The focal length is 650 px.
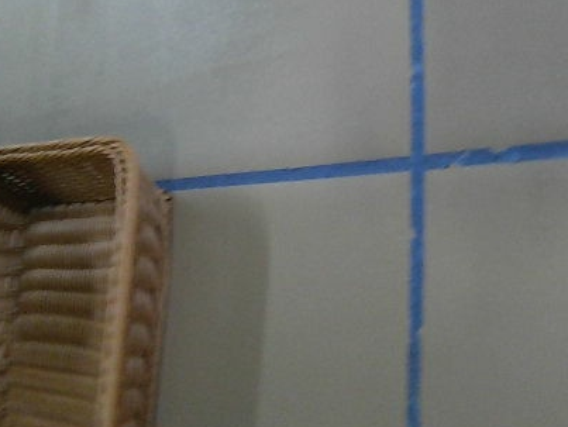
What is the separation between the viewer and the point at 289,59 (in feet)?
1.566

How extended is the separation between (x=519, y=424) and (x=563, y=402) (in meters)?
0.028

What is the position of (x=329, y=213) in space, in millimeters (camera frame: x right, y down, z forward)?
(31, 0, 442)

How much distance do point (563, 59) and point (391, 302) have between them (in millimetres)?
178

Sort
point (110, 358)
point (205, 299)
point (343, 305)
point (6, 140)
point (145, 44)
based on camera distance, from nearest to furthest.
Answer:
point (343, 305), point (110, 358), point (205, 299), point (145, 44), point (6, 140)

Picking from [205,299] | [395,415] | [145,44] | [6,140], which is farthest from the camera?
[6,140]

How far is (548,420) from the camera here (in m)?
0.343

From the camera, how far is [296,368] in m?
0.445

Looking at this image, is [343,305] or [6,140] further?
[6,140]

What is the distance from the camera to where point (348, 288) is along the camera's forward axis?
1.400ft

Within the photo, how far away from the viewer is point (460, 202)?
0.385m

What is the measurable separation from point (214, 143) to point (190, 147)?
26 millimetres

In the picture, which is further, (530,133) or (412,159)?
(412,159)

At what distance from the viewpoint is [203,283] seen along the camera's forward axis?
0.504m

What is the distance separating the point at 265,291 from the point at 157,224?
0.336 feet

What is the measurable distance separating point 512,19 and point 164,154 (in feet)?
0.981

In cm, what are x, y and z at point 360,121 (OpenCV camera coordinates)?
(5.1, -6.2, 43.5)

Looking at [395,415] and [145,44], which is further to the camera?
[145,44]

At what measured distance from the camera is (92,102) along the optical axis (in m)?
0.614

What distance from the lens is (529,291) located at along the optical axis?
35.5 centimetres

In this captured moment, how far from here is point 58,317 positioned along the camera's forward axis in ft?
1.929

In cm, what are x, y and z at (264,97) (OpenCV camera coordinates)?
(-1.5, -8.7, 48.9)

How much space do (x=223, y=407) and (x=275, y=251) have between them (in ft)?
0.387
